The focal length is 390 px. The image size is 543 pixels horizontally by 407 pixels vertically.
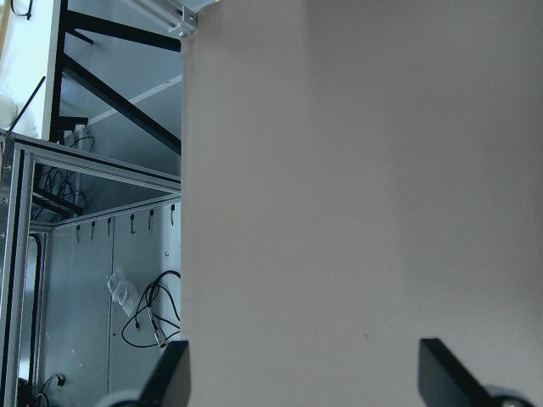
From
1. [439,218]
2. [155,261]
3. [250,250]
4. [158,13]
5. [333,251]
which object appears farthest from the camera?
[155,261]

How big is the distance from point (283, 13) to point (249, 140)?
0.168 meters

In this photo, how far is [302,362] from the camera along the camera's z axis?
387 millimetres

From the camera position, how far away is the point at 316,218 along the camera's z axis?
405 millimetres

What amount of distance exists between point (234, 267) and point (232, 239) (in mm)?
33

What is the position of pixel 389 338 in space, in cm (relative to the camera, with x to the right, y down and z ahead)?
(10.2, 11.5, 34.0)

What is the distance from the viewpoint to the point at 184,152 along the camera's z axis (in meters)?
0.553

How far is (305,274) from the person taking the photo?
15.81 inches

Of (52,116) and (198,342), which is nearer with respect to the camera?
(198,342)

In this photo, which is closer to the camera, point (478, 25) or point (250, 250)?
point (478, 25)

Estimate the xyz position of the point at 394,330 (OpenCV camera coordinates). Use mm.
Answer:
(105, 107, 339)

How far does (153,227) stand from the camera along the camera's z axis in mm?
892

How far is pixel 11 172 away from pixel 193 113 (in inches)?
13.55

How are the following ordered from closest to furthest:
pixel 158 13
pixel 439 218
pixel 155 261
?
pixel 439 218, pixel 158 13, pixel 155 261

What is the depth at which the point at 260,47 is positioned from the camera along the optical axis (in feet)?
1.660

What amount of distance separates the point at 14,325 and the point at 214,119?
470 millimetres

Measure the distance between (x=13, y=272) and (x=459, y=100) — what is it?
0.682 meters

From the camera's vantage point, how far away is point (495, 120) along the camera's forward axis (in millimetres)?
328

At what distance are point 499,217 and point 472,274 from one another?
1.95 inches

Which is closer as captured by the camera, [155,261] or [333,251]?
[333,251]

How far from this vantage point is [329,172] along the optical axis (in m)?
0.408

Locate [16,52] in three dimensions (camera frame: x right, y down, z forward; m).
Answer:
(-0.688, -0.412, 1.058)

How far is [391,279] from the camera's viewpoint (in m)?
0.349
